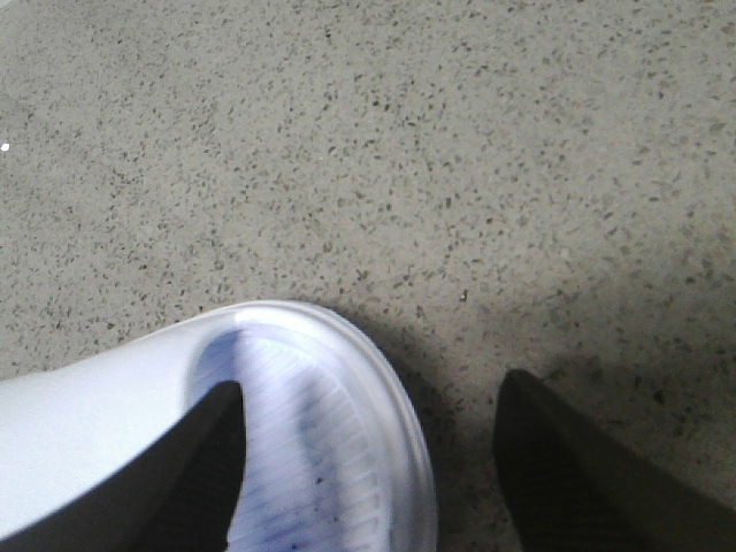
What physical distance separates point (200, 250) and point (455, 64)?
11.4cm

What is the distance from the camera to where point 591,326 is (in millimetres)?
142

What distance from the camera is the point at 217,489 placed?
0.09m

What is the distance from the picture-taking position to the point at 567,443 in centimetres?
8.4

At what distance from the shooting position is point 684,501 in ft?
0.23

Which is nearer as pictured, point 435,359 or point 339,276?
point 435,359

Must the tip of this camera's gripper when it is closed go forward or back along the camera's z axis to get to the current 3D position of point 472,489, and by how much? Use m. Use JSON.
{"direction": "forward", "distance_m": 0.020}

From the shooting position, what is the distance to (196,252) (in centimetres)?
21.0

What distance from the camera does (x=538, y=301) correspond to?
0.15m

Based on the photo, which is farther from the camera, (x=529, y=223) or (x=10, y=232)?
(x=10, y=232)

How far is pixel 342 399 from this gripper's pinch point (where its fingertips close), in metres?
0.02

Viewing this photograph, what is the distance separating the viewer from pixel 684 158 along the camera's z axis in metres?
0.15

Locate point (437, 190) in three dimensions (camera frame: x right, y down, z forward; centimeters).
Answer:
(2.1, -2.3, 17.8)

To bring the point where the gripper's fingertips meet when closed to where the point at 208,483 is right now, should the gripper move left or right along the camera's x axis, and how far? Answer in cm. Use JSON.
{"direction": "left", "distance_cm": 2.6}

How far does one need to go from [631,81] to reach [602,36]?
21mm

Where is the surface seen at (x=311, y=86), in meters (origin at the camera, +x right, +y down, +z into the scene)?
(-0.024, -0.070, 0.222)

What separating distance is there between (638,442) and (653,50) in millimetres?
113

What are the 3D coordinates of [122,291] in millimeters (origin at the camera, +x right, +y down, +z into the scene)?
(-96, 10, 217)

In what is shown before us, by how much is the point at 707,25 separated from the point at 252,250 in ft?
0.52

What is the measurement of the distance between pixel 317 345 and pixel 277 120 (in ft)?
0.38

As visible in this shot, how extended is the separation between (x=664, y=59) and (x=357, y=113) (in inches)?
3.92

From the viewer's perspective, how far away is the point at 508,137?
0.18 meters

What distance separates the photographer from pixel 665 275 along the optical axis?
140 mm

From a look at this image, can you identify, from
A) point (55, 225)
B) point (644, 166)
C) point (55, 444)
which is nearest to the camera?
point (55, 444)

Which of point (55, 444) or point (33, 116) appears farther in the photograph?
point (33, 116)

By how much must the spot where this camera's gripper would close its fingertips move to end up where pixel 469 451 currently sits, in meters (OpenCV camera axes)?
(0.024, 0.015, 0.024)

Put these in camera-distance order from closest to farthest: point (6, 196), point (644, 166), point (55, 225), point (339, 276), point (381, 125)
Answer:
1. point (644, 166)
2. point (339, 276)
3. point (381, 125)
4. point (55, 225)
5. point (6, 196)
